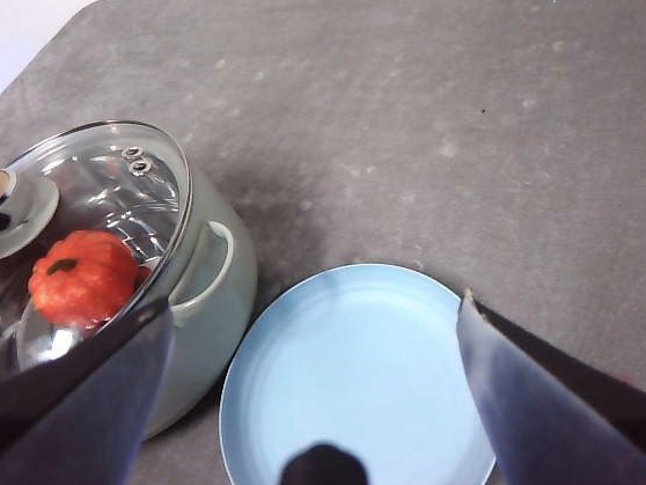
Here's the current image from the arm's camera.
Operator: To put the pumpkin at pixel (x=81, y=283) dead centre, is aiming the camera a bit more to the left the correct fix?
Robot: yes
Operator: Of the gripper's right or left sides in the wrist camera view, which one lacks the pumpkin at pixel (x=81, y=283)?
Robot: right
